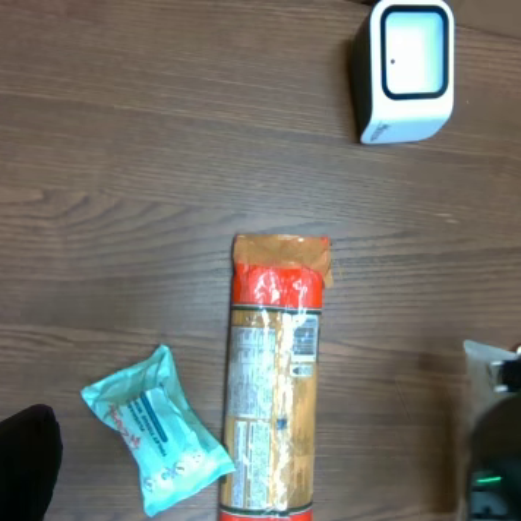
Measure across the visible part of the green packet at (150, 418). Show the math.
Physical span: about 12.6 cm
Edge pixels: (123, 369), (192, 493)
Apparent span = sqrt((192 - 123)^2 + (493 - 369)^2) = 142 px
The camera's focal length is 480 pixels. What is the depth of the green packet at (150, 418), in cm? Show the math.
Distance from the camera = focal length * physical span / apparent span = 480 * 12.6 / 142 = 42.6 cm
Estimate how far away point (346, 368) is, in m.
0.488
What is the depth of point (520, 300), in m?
0.545
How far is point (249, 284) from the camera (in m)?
0.453
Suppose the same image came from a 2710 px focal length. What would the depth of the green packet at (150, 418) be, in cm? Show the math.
Distance from the camera = focal length * physical span / apparent span = 2710 * 12.6 / 142 = 240.5 cm
